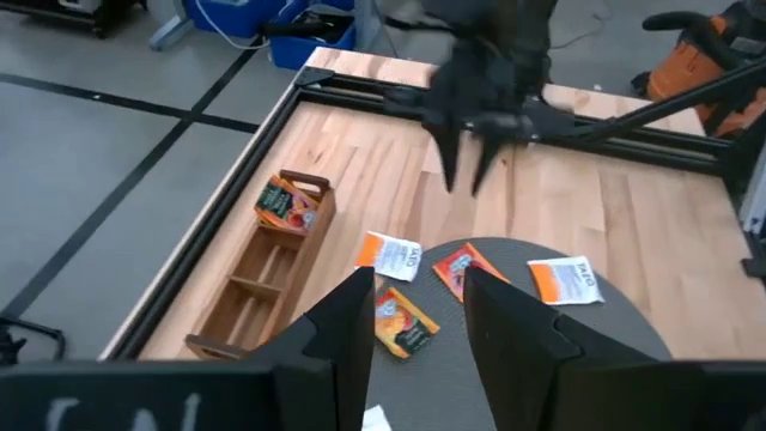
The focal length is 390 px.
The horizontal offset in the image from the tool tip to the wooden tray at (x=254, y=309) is 16.7 cm left.
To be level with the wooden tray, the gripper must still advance 29.6 cm.
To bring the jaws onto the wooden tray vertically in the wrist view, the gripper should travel 20.1 cm down.
